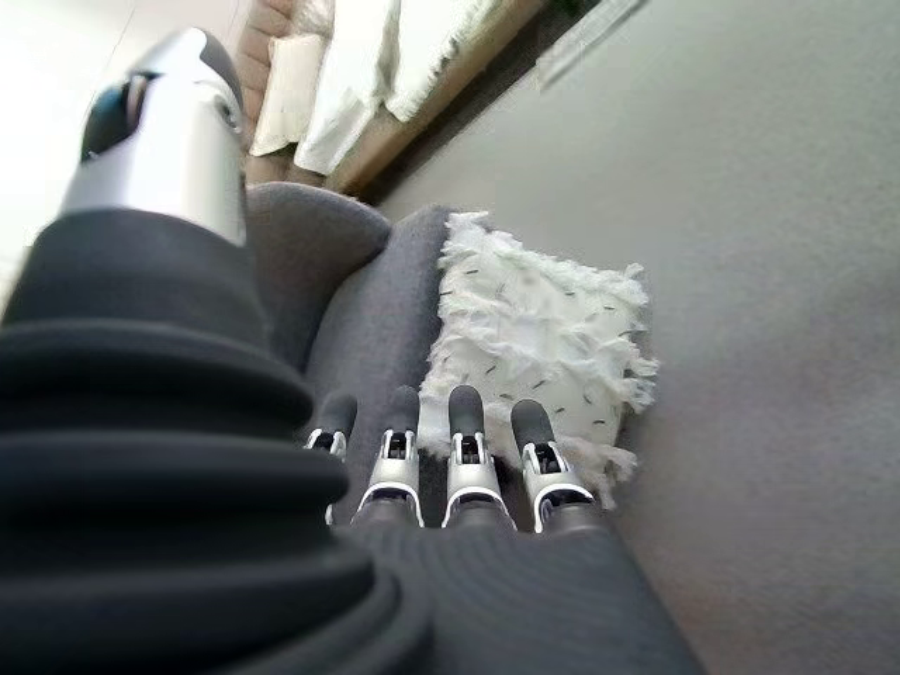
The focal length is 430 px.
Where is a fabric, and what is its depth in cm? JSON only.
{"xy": [539, 326], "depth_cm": 70.3}
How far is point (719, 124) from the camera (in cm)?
82.7
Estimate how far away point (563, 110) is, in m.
1.221
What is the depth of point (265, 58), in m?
2.593
